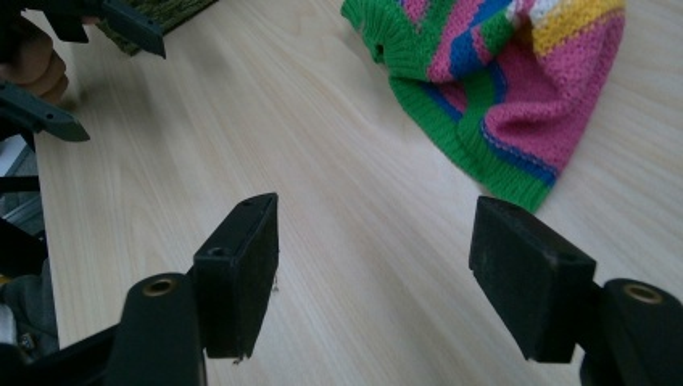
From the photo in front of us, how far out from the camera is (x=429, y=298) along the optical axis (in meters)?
0.163

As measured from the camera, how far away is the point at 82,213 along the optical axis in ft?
0.824

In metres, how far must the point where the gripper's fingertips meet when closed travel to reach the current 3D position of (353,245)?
0.076

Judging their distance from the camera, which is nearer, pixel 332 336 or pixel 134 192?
pixel 332 336

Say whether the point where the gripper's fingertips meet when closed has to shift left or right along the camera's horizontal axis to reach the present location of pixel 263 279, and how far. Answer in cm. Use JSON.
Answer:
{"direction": "left", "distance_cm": 2.8}

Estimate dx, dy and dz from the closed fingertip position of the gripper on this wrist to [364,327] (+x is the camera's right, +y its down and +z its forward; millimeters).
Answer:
(2, 57, 53)

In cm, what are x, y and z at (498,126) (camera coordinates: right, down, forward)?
(7.3, -3.1, 16.2)

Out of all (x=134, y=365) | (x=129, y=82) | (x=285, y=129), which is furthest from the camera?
(x=129, y=82)

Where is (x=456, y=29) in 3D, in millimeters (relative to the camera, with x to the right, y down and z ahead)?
(59, -83, 177)

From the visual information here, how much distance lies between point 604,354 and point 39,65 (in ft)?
1.136

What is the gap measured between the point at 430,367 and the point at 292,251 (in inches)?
3.51

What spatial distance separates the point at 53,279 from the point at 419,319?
0.237m

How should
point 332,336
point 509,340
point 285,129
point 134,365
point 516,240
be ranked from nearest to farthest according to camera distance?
point 134,365
point 516,240
point 509,340
point 332,336
point 285,129

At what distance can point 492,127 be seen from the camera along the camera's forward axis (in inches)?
6.37

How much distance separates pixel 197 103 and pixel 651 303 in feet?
0.921

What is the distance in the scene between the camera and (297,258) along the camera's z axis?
19.1 cm

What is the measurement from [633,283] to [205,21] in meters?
0.353

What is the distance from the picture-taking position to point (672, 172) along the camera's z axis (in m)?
0.159

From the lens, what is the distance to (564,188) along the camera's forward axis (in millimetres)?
169

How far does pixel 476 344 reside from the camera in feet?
0.492

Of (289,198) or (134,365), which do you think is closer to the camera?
(134,365)

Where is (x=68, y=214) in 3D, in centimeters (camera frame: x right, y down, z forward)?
(-19.9, 1.6, 25.4)

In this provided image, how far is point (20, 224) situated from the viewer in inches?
47.11

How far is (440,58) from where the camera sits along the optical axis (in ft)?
0.588

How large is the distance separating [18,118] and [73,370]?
195mm

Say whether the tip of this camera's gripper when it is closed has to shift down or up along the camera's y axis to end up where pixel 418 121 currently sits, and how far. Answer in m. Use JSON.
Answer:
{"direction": "up", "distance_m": 0.049}

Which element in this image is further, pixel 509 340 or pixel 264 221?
pixel 509 340
